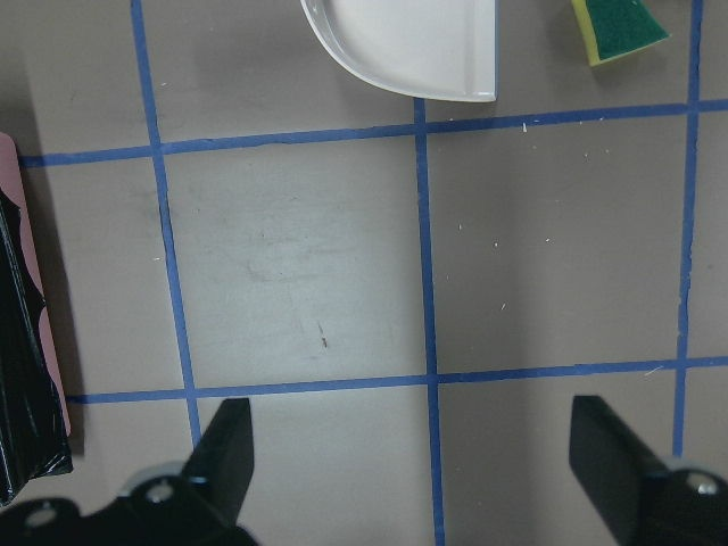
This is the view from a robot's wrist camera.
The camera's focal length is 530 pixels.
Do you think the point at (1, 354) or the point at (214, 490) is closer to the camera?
In the comparison between the point at (1, 354) and the point at (214, 490), the closer to the camera is the point at (214, 490).
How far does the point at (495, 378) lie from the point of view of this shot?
The camera is separated from the point at (495, 378) by 50.6cm.
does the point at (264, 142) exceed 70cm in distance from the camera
No.
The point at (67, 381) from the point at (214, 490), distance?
Measured in 3D, the distance from the point at (67, 381) to the point at (214, 490) is 48.8cm.
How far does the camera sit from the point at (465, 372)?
The image puts the point at (465, 372) at a depth of 50.6cm.
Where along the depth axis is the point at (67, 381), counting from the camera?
Measured from the camera, the point at (67, 381) is 51.5cm away.
